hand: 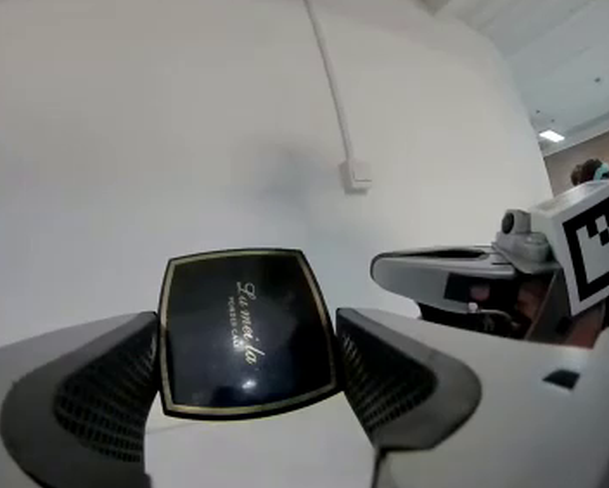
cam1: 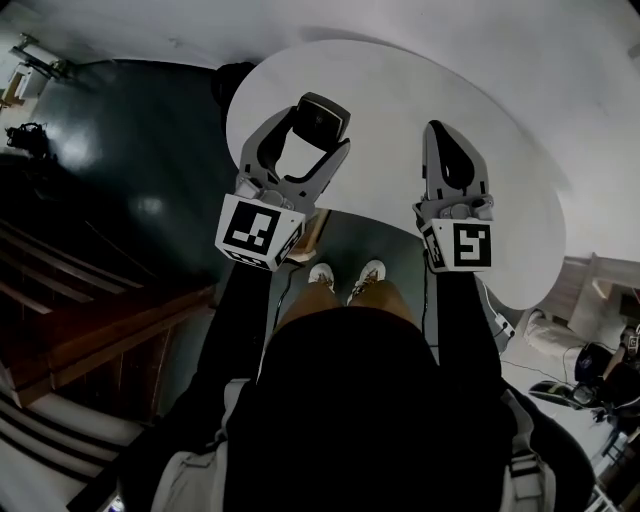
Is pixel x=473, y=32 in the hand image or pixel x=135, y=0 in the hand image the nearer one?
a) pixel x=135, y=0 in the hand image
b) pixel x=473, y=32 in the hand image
a) pixel x=135, y=0 in the hand image
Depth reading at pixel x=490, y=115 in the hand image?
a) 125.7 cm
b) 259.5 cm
a) 125.7 cm
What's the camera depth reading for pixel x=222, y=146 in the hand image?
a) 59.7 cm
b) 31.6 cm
a) 59.7 cm
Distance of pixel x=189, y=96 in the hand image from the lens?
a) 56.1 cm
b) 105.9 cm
a) 56.1 cm
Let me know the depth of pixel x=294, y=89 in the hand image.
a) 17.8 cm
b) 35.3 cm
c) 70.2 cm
c) 70.2 cm
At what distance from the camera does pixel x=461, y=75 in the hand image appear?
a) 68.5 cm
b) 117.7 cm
b) 117.7 cm
